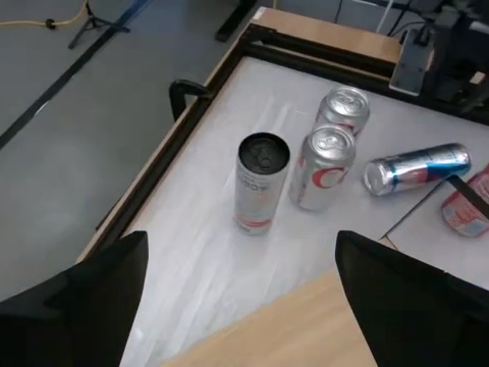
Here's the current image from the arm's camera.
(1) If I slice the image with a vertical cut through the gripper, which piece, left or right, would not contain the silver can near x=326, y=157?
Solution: left
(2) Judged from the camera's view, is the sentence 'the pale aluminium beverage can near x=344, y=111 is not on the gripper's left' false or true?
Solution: true
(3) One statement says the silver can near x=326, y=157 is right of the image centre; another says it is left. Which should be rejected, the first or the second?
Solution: the second
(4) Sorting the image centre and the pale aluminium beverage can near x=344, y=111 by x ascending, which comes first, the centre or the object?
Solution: the centre
